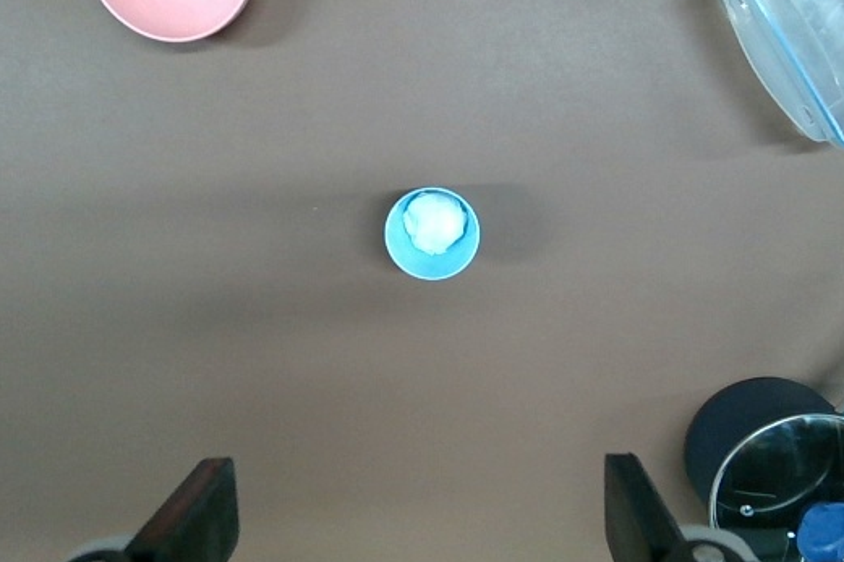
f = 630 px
What is the distance that the fingertips are from the bright blue plastic cup at pixel column 412, row 258?
Options: 41 cm | 61 cm
41 cm
